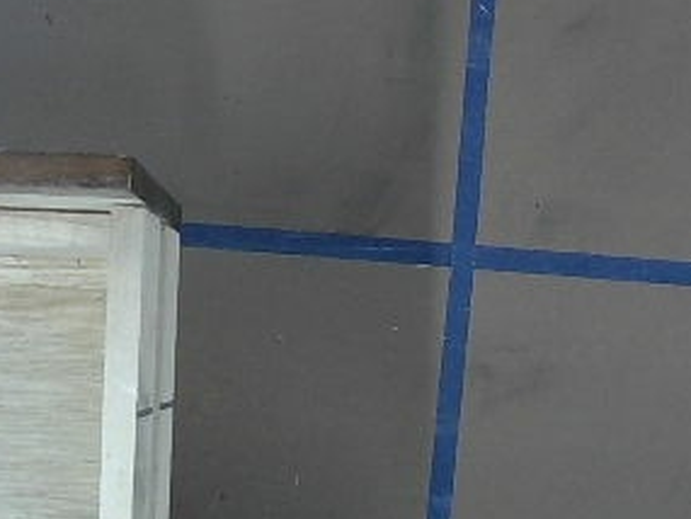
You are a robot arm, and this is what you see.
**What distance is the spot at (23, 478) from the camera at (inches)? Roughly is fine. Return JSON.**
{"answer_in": 14}

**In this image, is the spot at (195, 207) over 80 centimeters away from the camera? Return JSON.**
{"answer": false}

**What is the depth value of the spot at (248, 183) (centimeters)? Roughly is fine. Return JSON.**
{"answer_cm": 47}

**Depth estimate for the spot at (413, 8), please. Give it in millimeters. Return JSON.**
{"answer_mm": 470}

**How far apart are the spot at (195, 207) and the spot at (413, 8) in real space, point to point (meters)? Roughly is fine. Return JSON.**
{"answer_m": 0.12}

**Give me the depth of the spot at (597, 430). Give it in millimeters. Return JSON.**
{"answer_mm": 466}

